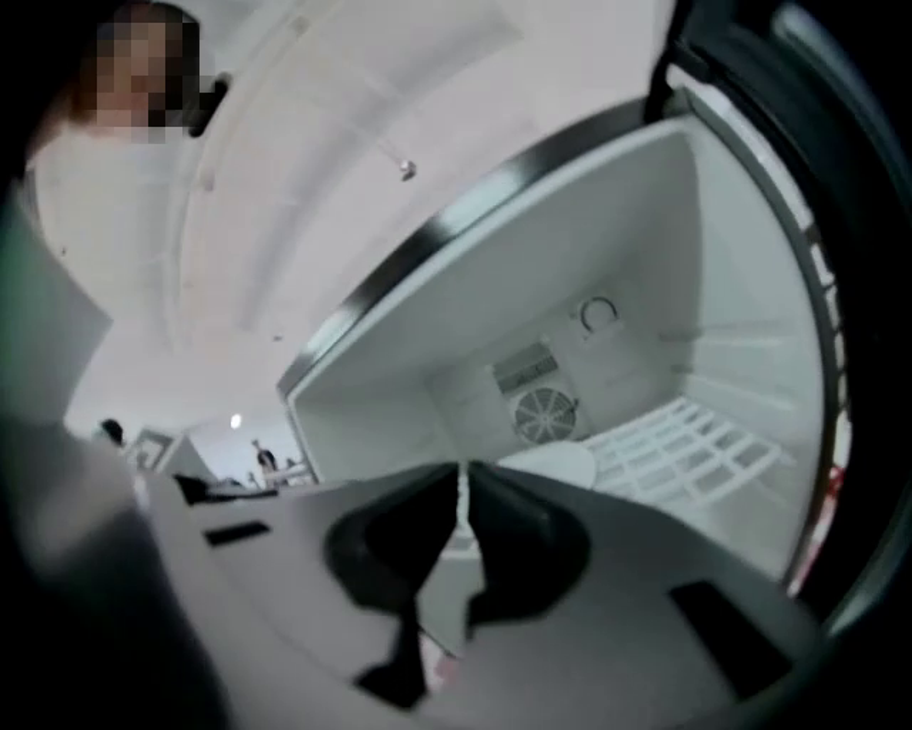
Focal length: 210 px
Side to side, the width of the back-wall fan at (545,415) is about 0.080 m.
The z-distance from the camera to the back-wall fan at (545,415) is 0.271 m.
